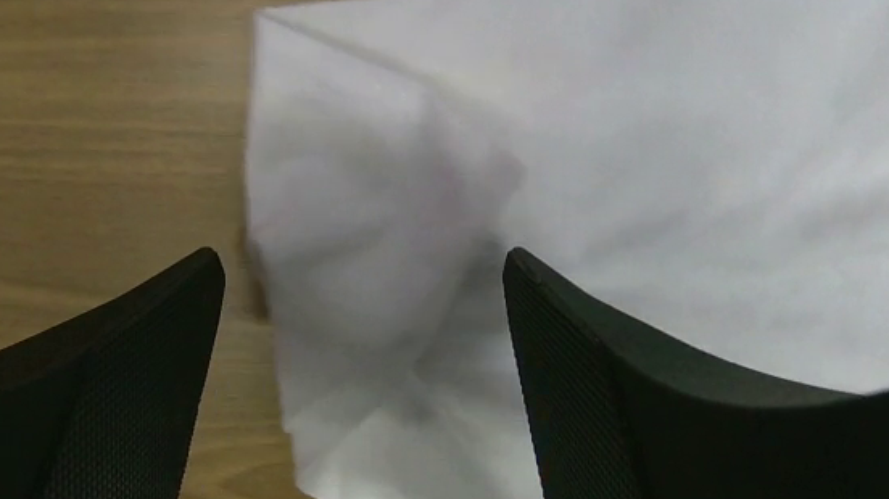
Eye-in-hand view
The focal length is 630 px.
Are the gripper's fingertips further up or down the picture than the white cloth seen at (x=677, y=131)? Down.
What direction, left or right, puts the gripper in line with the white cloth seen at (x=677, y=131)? Right.
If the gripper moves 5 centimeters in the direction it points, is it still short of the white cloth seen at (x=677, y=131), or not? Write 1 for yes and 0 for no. 0
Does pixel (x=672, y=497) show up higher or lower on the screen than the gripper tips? Lower.
